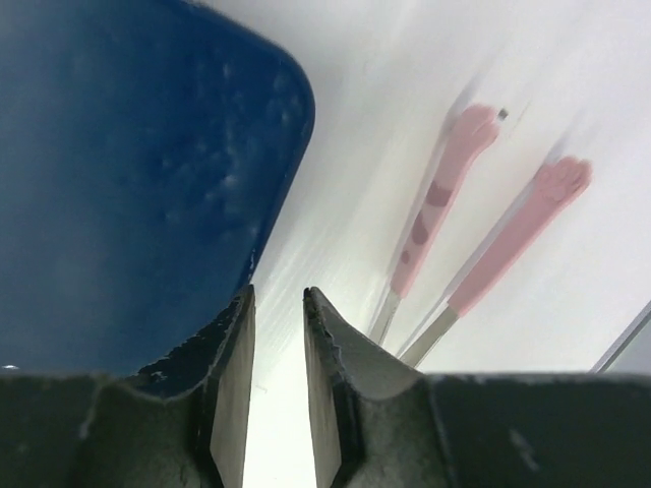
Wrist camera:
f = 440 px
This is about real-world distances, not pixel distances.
est. distance the spot at (x=182, y=237) to the spot at (x=455, y=279) = 155 mm
depth reading for the spot at (x=528, y=119) = 234 mm
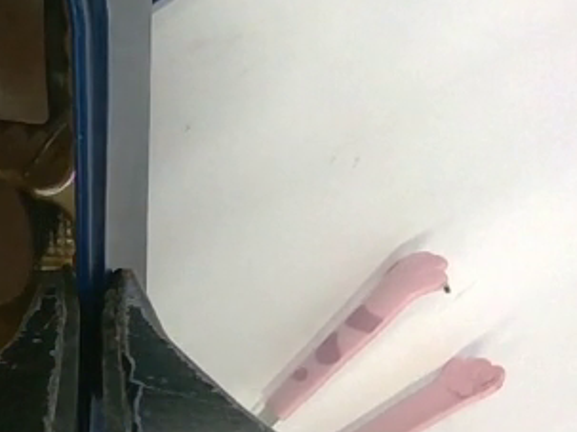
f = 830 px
est. distance the spot at (x=208, y=248) to the spot at (x=145, y=337) = 232 mm
depth reading for the spot at (x=208, y=248) = 338 mm
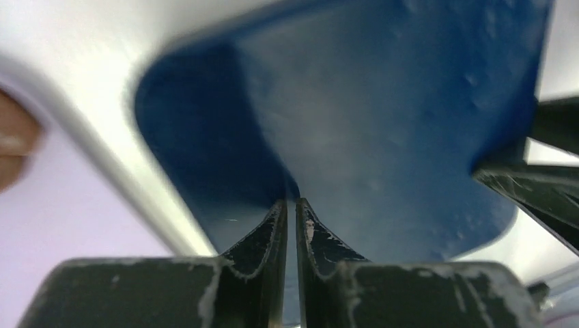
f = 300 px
est. distance the spot at (x=118, y=225) to the spot at (x=424, y=113) = 198 mm
depth reading for the spot at (x=369, y=134) = 147 mm
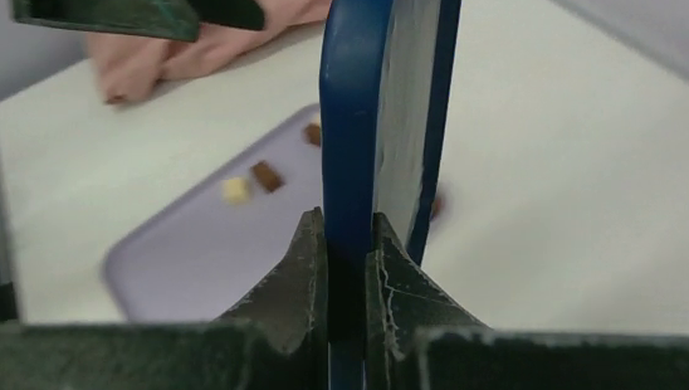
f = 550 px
est. distance the spot at (x=98, y=127) to the spot at (x=473, y=245) = 493 mm
depth reading for the spot at (x=208, y=1) = 343 mm
